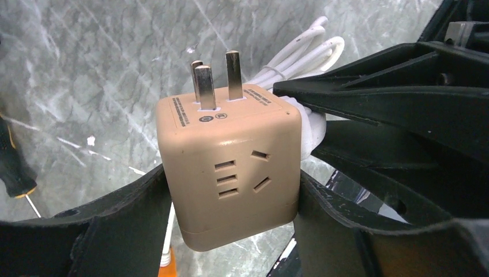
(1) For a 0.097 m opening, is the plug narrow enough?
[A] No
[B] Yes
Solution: [B]
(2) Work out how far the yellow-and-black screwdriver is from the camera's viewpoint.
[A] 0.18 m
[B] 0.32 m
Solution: [A]
